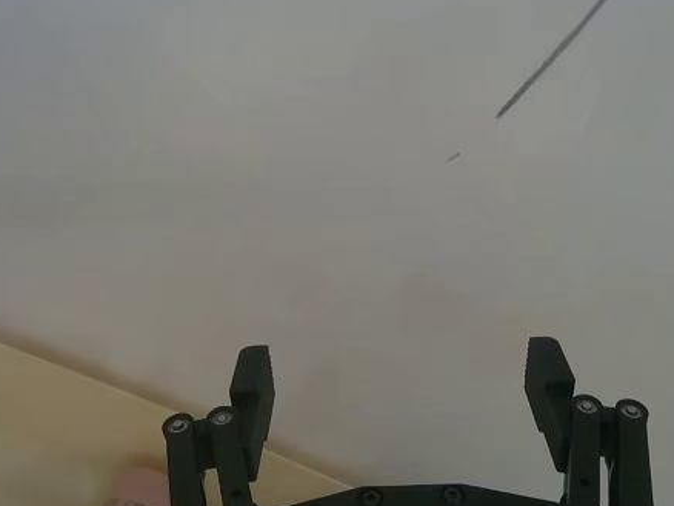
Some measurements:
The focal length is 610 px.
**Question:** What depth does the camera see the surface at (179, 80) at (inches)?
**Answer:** About 9.5 in

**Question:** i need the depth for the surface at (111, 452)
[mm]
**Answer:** About 312 mm

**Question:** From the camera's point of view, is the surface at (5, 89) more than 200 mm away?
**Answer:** Yes

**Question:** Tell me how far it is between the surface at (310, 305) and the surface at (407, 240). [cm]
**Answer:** About 5.6 cm

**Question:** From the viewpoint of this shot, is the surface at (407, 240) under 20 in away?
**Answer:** Yes

